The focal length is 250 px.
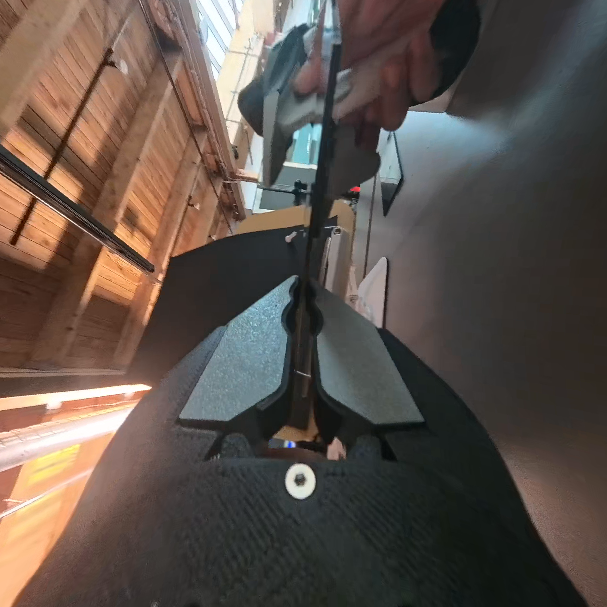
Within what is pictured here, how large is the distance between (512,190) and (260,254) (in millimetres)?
330

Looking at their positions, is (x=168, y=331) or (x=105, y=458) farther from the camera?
(x=168, y=331)

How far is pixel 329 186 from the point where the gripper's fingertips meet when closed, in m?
0.105

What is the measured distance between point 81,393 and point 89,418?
27.8cm

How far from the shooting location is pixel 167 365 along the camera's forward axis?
44.8 cm

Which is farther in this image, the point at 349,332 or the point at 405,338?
the point at 405,338

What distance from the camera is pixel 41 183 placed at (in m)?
1.976

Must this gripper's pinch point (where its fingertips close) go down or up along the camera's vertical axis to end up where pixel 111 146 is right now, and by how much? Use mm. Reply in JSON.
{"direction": "up", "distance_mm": 1908}

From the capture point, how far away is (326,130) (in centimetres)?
11.1

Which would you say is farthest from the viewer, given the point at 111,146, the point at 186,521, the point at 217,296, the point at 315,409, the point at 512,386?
the point at 111,146

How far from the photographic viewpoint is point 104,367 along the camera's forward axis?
361.3cm

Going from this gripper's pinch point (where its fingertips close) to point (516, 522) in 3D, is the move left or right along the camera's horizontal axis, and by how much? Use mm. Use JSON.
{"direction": "right", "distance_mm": 40}

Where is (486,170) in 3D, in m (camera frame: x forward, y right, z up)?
(0.198, 0.142, 0.103)

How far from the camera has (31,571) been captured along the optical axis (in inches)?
117.17

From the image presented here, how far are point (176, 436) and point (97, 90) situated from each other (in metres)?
4.246

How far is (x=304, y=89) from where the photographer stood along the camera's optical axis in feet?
0.557

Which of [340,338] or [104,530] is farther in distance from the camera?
[340,338]

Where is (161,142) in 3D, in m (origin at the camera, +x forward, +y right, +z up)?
(4.015, -2.240, 2.534)

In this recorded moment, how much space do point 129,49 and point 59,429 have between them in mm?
4295

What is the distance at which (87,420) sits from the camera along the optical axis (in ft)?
7.960

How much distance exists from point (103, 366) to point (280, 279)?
435.0 centimetres

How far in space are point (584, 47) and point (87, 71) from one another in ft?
13.616

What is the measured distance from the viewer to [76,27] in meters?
2.461

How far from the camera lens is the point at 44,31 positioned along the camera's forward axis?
6.632ft

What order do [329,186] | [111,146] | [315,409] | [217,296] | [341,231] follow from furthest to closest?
1. [111,146]
2. [217,296]
3. [341,231]
4. [329,186]
5. [315,409]

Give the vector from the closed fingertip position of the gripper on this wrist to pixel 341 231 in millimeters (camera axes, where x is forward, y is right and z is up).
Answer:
(189, 51, 82)

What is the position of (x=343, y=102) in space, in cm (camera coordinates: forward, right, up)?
(19.0, 3.0, 15.0)
